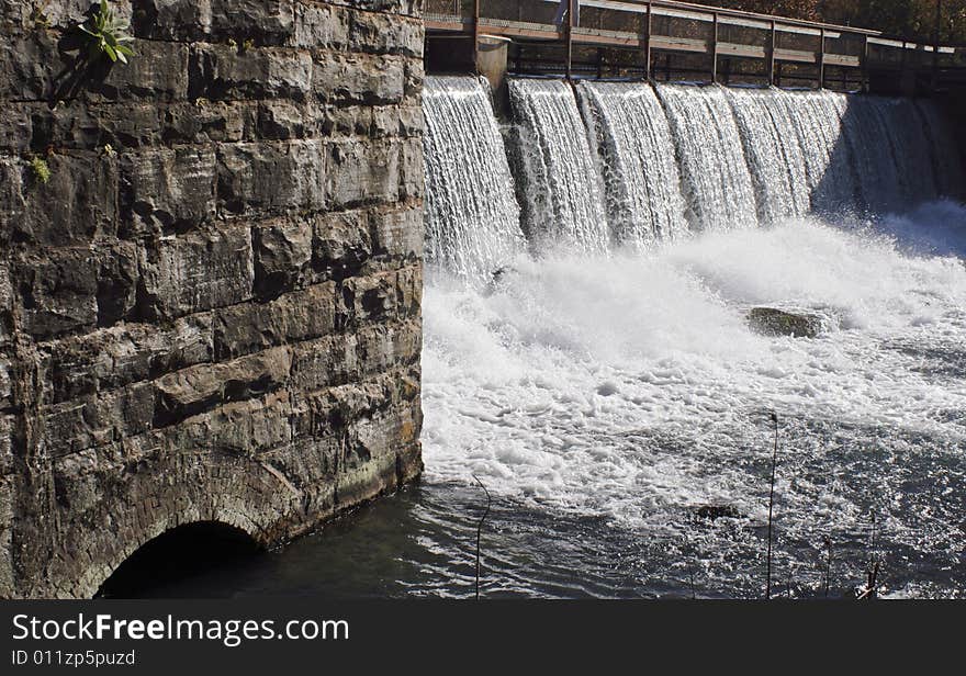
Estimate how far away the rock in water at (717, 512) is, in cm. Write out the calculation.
Endpoints: (694, 513), (739, 512)
Physical span ≈ 29.1 cm
Span in pixels = sqrt((739 - 694)^2 + (513 - 512)^2) = 45 px
Focal length ≈ 1260 px
Depth = focal length * physical span / span in pixels = 1260 * 29.1 / 45 = 814.8 cm
